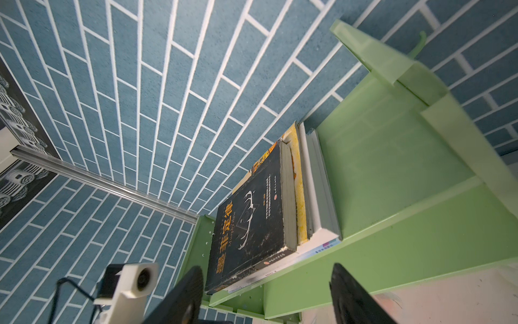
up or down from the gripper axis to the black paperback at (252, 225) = Down.
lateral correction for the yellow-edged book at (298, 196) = Right 4 centimetres.
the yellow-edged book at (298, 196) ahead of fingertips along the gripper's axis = 12 centimetres.
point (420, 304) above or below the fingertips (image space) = Below.
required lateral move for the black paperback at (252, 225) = Left.
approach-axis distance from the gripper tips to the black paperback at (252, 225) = 11 centimetres.
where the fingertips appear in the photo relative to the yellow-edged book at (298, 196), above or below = Below.
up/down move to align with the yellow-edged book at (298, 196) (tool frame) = Down 4 centimetres.
